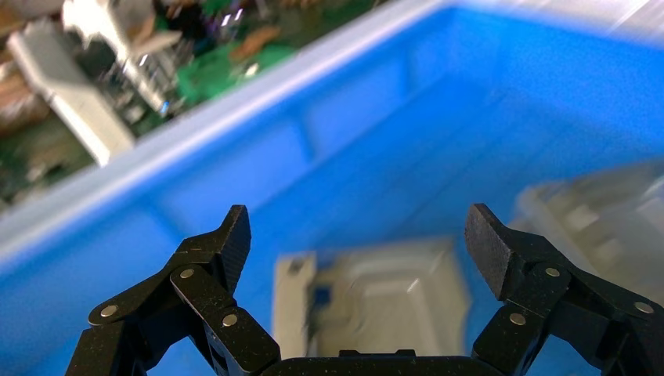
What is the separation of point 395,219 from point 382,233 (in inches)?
0.69

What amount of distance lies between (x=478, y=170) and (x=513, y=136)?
0.06m

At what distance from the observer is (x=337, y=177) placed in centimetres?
33.3

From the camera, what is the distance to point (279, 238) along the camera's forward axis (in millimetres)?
296

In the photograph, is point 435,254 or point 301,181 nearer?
point 435,254

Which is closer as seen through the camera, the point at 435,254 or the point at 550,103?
the point at 435,254

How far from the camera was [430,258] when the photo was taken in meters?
0.24

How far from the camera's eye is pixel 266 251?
0.29 metres

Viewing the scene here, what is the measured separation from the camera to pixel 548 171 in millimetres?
291

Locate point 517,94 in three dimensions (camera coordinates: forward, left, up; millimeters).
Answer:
(362, -198, 105)

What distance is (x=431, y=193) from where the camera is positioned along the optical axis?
0.30 m

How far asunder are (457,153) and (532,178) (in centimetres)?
6.8

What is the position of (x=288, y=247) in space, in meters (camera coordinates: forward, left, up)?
(0.288, 0.037, -0.047)

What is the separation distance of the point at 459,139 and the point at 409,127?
0.05 meters

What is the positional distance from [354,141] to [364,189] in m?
0.07

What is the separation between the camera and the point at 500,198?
0.924ft

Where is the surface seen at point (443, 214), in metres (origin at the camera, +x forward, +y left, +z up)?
(0.282, -0.092, -0.018)

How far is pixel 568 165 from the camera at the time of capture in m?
0.29

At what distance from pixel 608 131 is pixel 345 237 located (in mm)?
257

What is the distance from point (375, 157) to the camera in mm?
343
